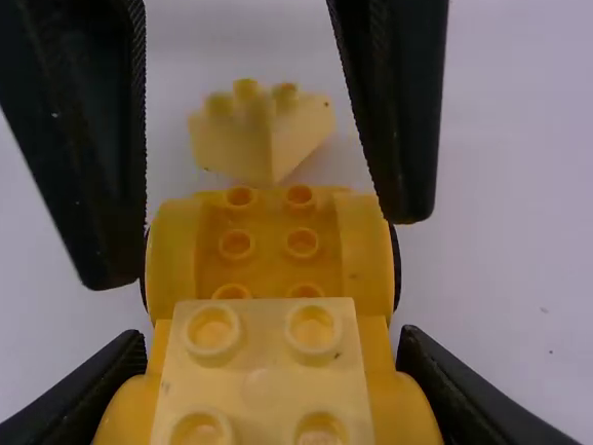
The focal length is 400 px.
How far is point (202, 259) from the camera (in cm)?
9.3
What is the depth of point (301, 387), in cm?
6.1
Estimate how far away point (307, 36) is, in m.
0.229
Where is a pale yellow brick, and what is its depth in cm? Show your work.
Pixel: (263, 364)
Edges: (162, 371), (364, 371)
Size in the image = 364 - 162 = 202 px
True size ≈ 3.2 cm
Depth = focal length × true size / size in the image = 400 × 3.2 / 202 = 6.3 cm
